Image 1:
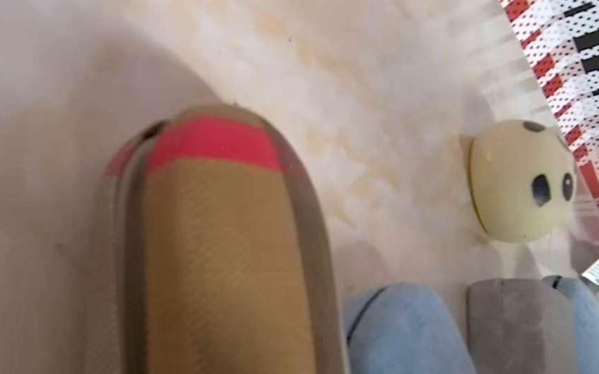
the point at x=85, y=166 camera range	10.6 cm.
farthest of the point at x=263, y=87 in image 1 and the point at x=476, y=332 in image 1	The point at x=476, y=332 in image 1.
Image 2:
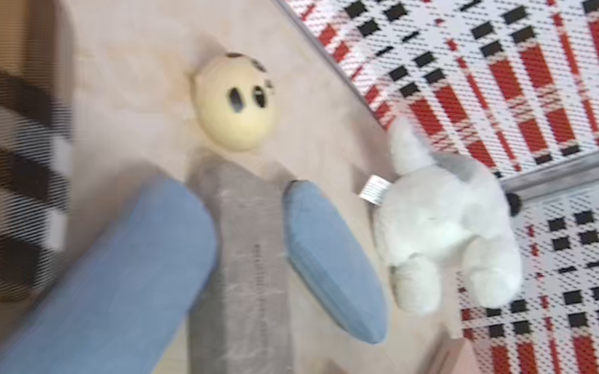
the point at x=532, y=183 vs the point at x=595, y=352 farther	The point at x=532, y=183.
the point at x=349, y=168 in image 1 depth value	19.8 cm.
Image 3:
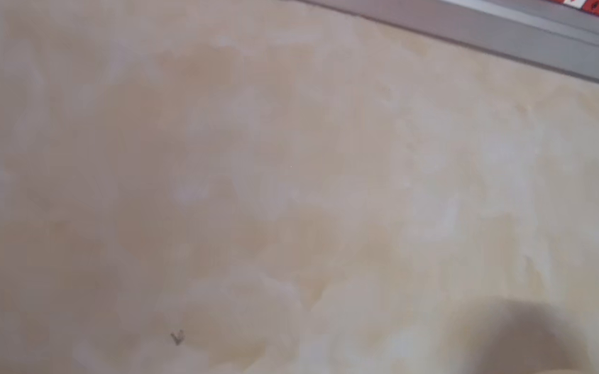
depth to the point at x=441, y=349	18.5 cm.
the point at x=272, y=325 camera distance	16.2 cm.
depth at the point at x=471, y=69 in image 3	23.9 cm.
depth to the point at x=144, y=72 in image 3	17.3 cm.
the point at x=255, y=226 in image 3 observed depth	17.1 cm.
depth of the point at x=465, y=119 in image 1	31.8 cm.
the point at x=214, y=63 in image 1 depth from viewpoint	14.8 cm.
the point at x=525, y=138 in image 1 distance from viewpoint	29.7 cm.
